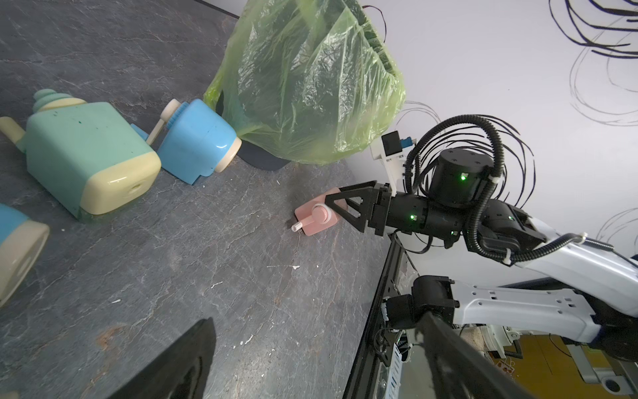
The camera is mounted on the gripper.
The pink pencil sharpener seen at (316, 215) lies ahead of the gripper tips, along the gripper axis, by 27 centimetres.
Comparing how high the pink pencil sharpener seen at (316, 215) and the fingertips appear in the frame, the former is higher.
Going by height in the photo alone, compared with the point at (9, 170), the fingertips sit lower.
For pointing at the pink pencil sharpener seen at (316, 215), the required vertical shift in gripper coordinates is down.
